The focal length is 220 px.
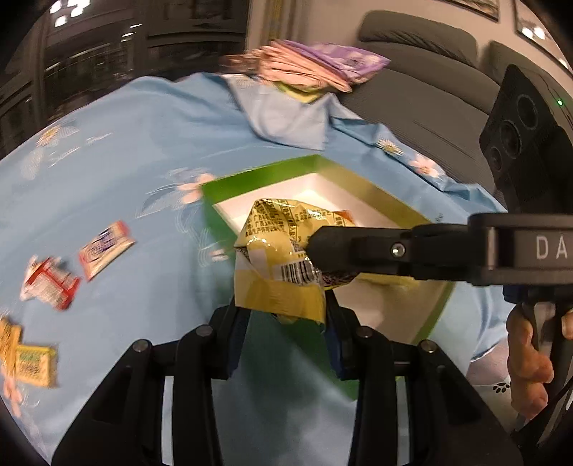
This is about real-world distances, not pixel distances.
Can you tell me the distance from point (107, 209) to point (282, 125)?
1.522ft

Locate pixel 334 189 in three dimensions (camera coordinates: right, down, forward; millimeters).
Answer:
(75, -71, 338)

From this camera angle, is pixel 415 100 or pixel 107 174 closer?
pixel 107 174

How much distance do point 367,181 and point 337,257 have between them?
0.23 meters

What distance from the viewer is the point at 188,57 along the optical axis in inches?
33.07

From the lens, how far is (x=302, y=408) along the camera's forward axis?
0.14m

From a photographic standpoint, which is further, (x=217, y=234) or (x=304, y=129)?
(x=304, y=129)

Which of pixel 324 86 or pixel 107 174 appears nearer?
pixel 107 174

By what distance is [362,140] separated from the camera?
1.841ft

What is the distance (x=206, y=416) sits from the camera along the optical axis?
0.132 feet

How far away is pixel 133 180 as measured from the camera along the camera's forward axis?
1.209 feet

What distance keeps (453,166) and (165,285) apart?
72.9 centimetres

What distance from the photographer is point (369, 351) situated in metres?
0.06

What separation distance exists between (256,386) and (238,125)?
1.880ft

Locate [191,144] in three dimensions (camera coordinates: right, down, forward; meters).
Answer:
(-0.234, -0.219, 0.468)

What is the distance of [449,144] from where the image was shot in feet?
1.60

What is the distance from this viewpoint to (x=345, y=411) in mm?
137

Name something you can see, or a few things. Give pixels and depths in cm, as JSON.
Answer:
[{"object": "blue flowered cloth", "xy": [143, 143], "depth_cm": 39.7}, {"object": "crumpled yellow snack packet", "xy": [283, 258], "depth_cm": 8.5}, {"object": "grey sofa", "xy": [422, 86], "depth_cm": 53.2}, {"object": "red-and-white packet", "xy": [106, 247], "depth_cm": 23.0}]
